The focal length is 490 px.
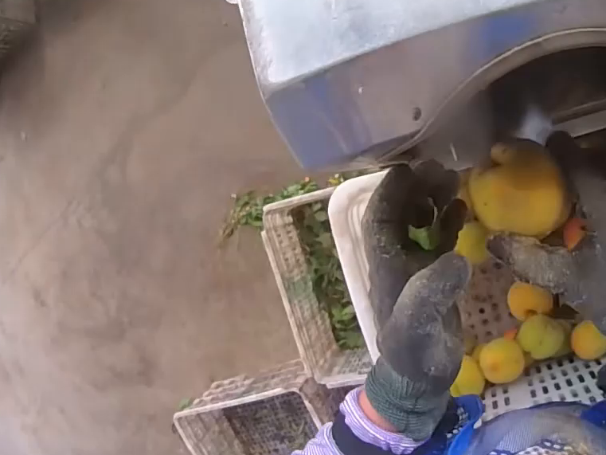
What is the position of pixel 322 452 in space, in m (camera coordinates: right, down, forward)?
(0.007, 0.162, 0.330)

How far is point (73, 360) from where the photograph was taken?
1.965 meters

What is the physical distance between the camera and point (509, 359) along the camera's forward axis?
593mm

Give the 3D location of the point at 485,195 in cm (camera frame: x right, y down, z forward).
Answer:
(10.8, -1.9, 27.6)

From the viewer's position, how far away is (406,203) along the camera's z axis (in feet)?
1.045

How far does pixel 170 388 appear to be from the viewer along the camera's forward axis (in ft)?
6.626

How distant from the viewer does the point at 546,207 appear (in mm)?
261

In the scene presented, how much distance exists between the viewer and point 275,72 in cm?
19.0

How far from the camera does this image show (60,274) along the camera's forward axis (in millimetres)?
2005

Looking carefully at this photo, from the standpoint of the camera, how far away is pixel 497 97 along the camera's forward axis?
1.194 feet

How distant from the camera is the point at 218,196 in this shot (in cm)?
168.4
